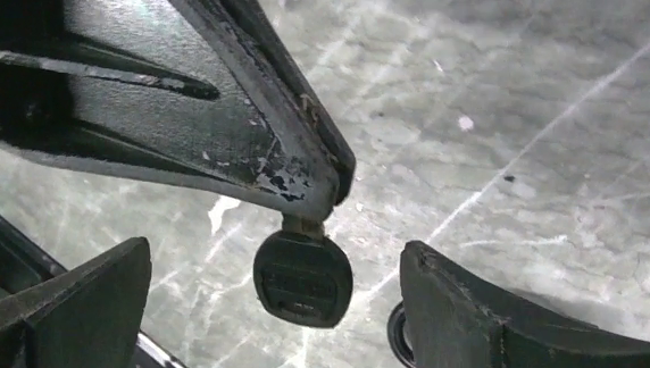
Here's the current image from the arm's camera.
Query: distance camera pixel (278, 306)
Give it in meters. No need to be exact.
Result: Around 0.13 meters.
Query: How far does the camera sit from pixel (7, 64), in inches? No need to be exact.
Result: Around 4 inches.
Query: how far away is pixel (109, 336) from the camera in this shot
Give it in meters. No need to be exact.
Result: Around 0.11 meters.
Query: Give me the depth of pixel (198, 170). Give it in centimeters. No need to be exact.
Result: Around 12 centimeters.
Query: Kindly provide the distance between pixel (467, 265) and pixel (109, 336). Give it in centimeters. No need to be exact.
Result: Around 18 centimeters.
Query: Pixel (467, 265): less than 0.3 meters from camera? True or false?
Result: True.
